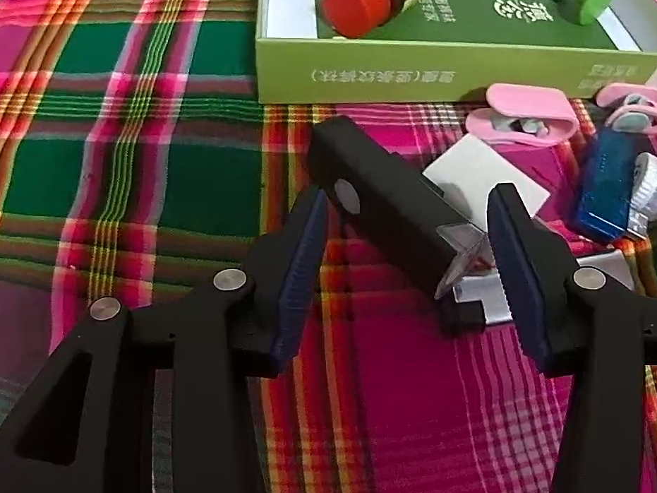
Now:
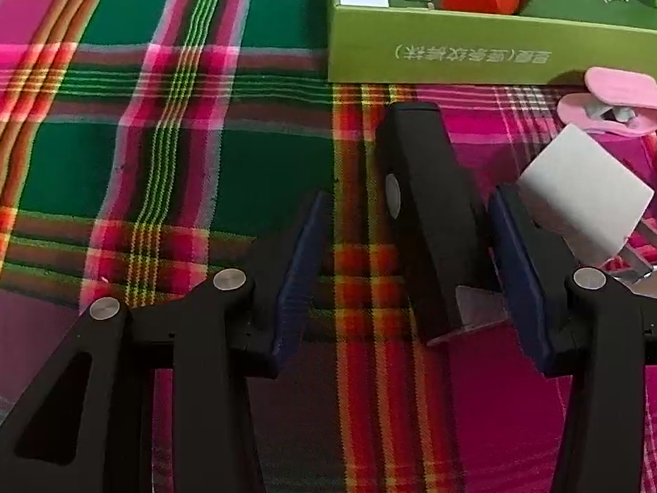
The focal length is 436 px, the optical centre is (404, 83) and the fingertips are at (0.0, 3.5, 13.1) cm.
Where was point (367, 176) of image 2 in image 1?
[289, 182]
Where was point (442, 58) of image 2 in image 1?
[354, 80]
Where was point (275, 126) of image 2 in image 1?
[216, 141]
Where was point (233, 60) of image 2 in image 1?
[182, 85]
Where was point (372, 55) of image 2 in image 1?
[294, 79]
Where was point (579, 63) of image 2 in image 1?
[485, 80]
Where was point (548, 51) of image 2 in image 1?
[453, 71]
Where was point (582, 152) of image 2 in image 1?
[476, 158]
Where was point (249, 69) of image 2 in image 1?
[195, 93]
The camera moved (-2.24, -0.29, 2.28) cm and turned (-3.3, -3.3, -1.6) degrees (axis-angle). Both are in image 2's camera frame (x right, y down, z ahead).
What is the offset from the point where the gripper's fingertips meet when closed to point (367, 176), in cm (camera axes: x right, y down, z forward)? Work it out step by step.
Match in image 1: (289, 182)
Lens distortion: too large to triangulate
Estimated depth ≈ 13.4 cm
Right of the camera = (x - centre x) · depth / focal length = (367 - 404) · 13.4 / 436 = -1.1 cm
Down from the camera = (y - centre y) · depth / focal length = (176 - 83) · 13.4 / 436 = 2.9 cm
From the fingertips = (right, down, depth) - fingertips = (-1.1, 2.9, 13.4) - (0.0, 3.5, 13.1) = (-1.1, -0.6, 0.3) cm
Would closing now pinch that exact spot? yes
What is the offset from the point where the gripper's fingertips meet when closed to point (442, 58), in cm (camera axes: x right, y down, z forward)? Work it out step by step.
Match in image 1: (354, 80)
Lens distortion: small
Corrected for the turn = (354, 80) rotated by (3.3, 3.3, 1.6) degrees = (380, 54)
Parallax in x = 380 - 442 = -62 px
Pixels from centre = 380 - 404 = -24 px
Depth = (focal length · move right - pixels from centre · move ahead) / parallax = (436 · (-2.24) - (-24) · 2.28) / (-62) = (-976.64 - (-54.72)) / (-62) = -921.92 / (-62) = 14.9 cm
Right of the camera = (x - centre x) · depth / focal length = (442 - 404) · 14.9 / 436 = 1.3 cm
Down from the camera = (y - centre y) · depth / focal length = (58 - 83) · 14.9 / 436 = -0.9 cm
From the fingertips = (right, down, depth) - fingertips = (1.3, -0.9, 14.9) - (0.0, 3.5, 13.1) = (1.3, -4.4, 1.8) cm
Would closing now pinch that exact spot? no
